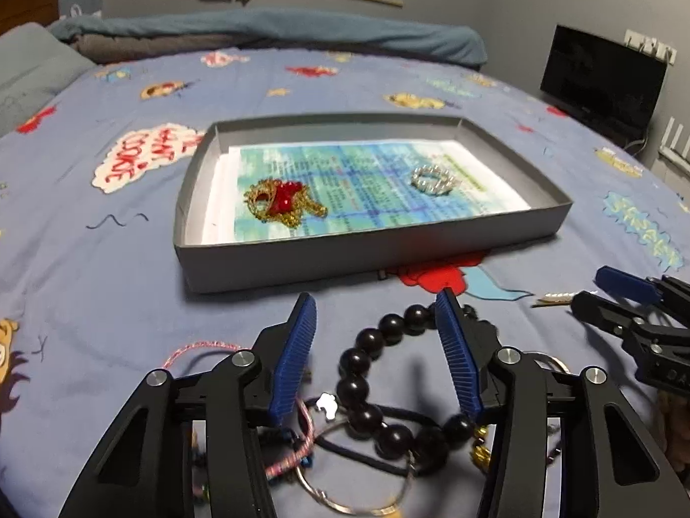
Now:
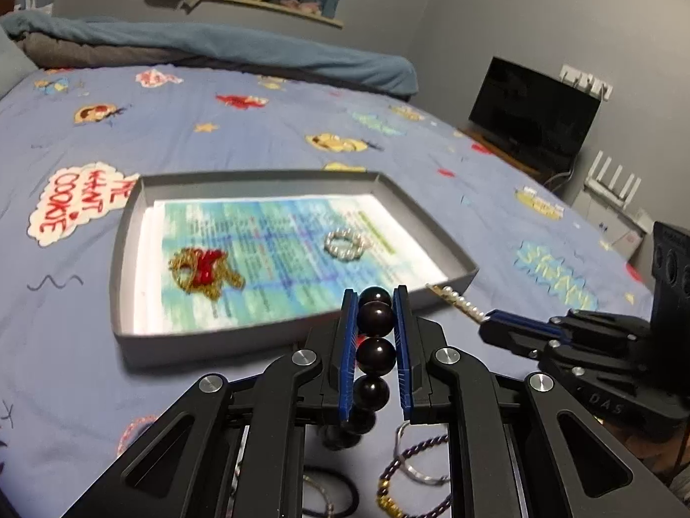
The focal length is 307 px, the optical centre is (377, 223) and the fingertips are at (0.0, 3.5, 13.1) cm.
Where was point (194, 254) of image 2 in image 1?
[272, 184]
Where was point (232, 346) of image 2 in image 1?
[309, 268]
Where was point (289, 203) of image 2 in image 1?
[371, 146]
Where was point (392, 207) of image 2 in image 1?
[477, 150]
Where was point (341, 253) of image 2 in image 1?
[429, 187]
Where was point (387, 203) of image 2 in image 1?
[472, 147]
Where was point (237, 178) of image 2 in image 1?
[316, 121]
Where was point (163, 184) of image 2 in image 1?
[239, 129]
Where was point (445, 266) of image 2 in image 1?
[537, 201]
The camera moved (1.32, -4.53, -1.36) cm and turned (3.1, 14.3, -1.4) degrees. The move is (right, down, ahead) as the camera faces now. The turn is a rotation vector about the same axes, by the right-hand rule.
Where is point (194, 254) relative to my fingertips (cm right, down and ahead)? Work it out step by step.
Same point in image 1: (272, 184)
Lens distortion: too large to triangulate
Estimated depth ≈ 21.2 cm
Right of the camera ≈ -14.5 cm
Down from the camera ≈ 2.5 cm
Offset = (right, down, depth) − fingertips = (-14.5, 2.5, 21.2) − (0.0, 3.5, 13.1) = (-14.5, -1.0, 8.1) cm
Between the fingers? no
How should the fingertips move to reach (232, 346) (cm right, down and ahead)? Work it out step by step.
Same point in image 1: (309, 268)
Lens distortion: too large to triangulate
Estimated depth ≈ 16.0 cm
Right of the camera ≈ -8.8 cm
Down from the camera ≈ 7.4 cm
Offset = (right, down, depth) − fingertips = (-8.8, 7.4, 16.0) − (0.0, 3.5, 13.1) = (-8.8, 3.9, 2.9) cm
Between the fingers? no
